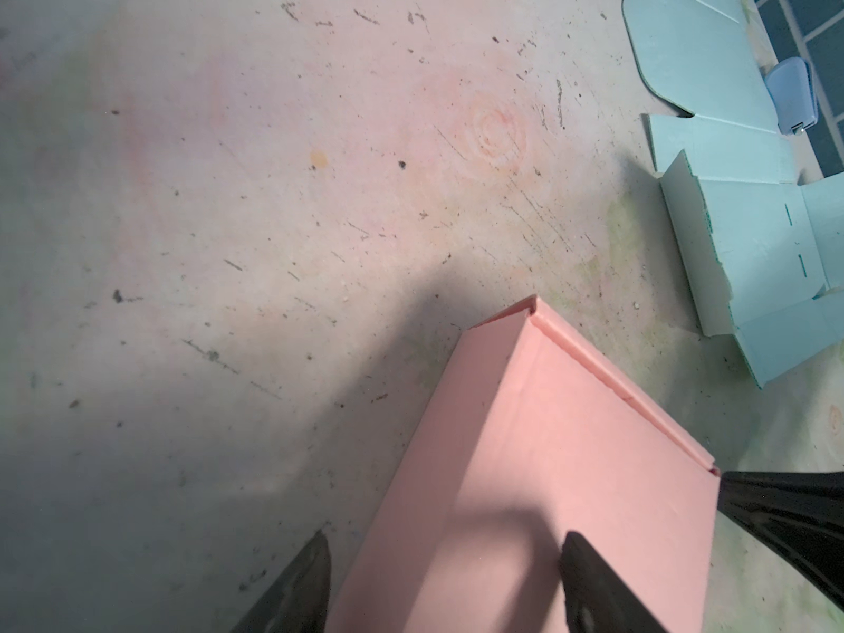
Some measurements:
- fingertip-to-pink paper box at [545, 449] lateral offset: right 0.030 m
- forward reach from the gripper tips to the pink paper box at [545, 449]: 0.016 m
